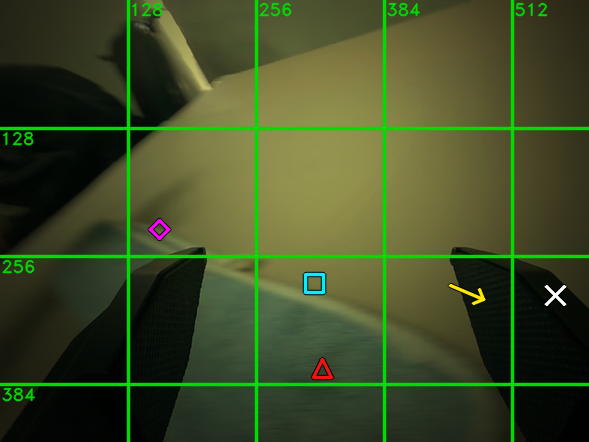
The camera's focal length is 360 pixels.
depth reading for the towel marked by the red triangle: 7.1 inches
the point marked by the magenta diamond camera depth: 15.6 inches
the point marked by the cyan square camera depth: 9.0 inches
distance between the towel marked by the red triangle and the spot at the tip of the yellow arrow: 4.4 inches
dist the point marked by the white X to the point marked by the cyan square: 6.5 inches
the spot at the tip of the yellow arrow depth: 3.5 inches
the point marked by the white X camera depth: 2.7 inches
